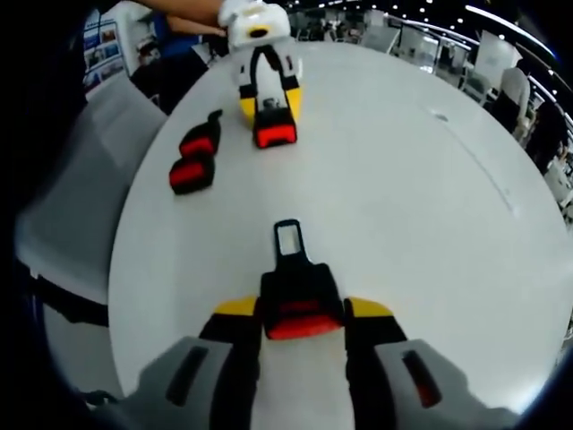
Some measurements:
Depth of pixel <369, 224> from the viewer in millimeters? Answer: roughly 163 millimetres
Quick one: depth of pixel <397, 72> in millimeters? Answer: roughly 491 millimetres
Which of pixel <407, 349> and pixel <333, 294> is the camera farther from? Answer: pixel <333, 294>
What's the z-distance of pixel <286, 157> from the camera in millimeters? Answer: roughly 216 millimetres
